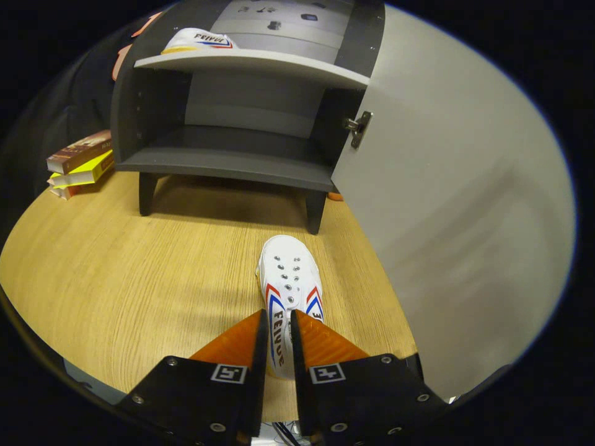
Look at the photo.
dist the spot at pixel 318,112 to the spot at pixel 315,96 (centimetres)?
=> 5.4 cm
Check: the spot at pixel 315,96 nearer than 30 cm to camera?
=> No
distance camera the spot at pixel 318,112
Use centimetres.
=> 47.3 cm
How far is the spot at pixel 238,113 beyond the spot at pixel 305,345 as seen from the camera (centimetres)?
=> 36.0 cm
